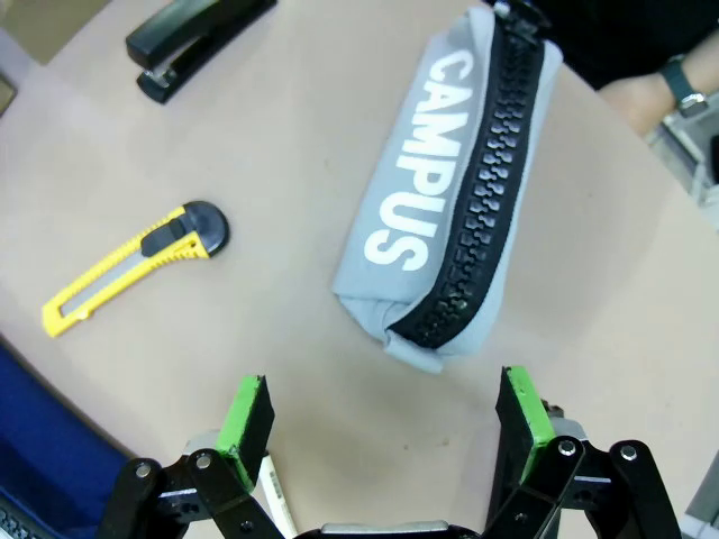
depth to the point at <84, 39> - 24.1cm
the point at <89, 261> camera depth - 22.9cm
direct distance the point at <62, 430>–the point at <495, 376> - 28.3cm
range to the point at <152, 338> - 23.0cm
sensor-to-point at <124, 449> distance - 22.0cm
